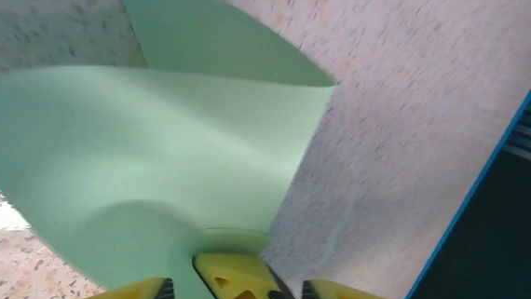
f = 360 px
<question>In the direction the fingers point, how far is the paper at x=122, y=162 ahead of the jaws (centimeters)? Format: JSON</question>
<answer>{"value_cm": 5.8}</answer>
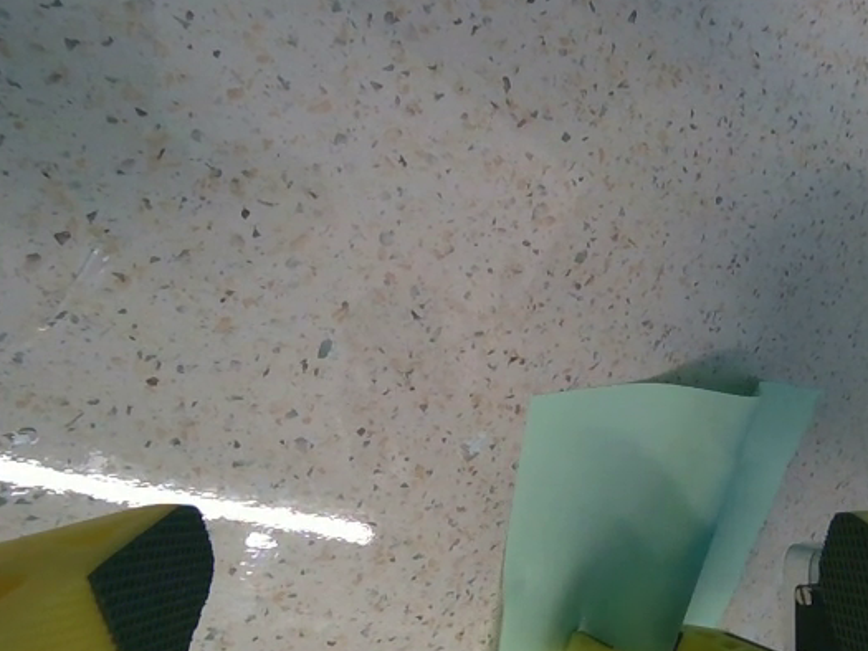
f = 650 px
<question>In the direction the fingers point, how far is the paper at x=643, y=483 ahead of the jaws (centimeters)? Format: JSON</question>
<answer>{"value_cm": 13.5}</answer>
